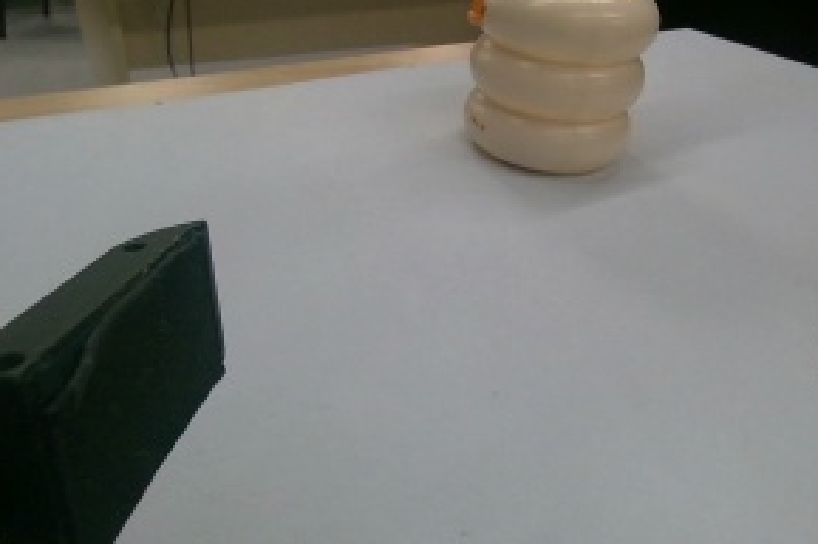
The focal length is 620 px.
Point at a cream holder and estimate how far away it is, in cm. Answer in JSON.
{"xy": [559, 66], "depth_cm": 32.6}
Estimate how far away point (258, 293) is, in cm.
24.8
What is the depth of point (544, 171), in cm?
36.6
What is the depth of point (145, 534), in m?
0.161
